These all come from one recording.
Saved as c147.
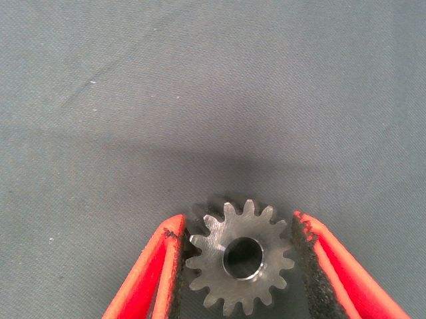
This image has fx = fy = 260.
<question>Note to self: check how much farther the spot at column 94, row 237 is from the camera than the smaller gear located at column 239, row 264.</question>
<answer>2.1 centimetres</answer>
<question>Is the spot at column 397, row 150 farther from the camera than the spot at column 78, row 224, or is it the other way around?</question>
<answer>the spot at column 397, row 150</answer>
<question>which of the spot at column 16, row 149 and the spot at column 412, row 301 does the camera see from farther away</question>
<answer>the spot at column 412, row 301</answer>
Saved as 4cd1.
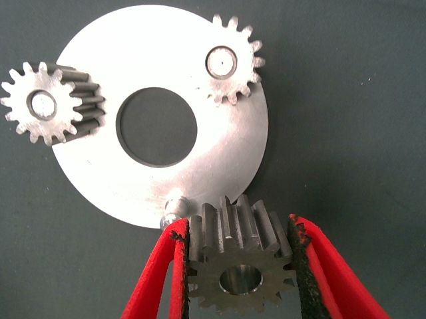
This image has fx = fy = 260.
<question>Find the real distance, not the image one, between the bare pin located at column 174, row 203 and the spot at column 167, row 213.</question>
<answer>0.8 centimetres</answer>
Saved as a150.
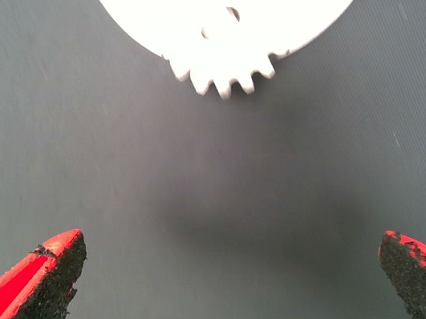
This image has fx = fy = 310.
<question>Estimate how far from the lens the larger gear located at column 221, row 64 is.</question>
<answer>13.8 centimetres</answer>
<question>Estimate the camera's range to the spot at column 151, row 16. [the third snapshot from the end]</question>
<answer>11.3 centimetres</answer>
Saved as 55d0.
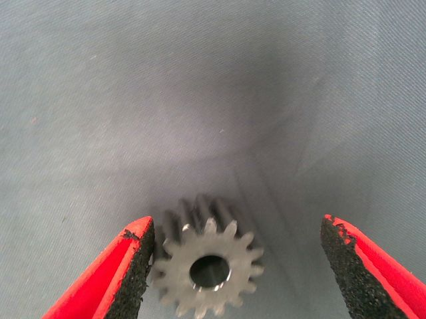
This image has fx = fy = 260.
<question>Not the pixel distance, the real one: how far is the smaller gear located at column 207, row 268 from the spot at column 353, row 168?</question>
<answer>8.8 centimetres</answer>
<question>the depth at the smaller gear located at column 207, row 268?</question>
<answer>8.9 centimetres</answer>
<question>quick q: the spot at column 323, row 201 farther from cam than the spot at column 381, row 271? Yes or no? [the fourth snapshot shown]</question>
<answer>yes</answer>
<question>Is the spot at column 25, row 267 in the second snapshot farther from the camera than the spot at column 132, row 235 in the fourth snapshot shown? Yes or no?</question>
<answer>yes</answer>
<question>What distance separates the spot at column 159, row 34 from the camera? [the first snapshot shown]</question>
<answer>11.5 centimetres</answer>
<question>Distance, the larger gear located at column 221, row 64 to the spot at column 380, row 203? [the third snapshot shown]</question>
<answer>11.0 centimetres</answer>
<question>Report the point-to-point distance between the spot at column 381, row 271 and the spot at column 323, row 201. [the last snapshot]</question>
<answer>6.5 centimetres</answer>
